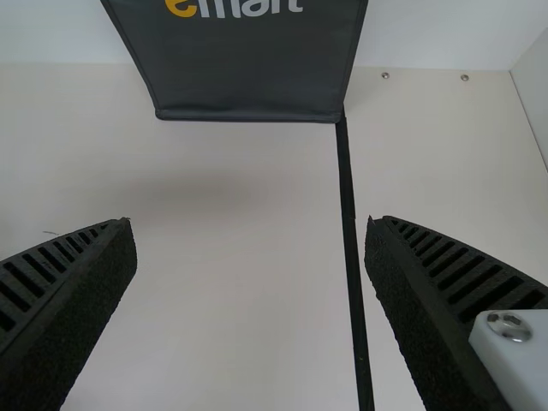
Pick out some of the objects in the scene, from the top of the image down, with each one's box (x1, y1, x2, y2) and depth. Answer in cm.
- dark gray fabric bag: [102, 0, 367, 122]; 43.4 cm
- black strap: [336, 111, 374, 411]; 38.5 cm

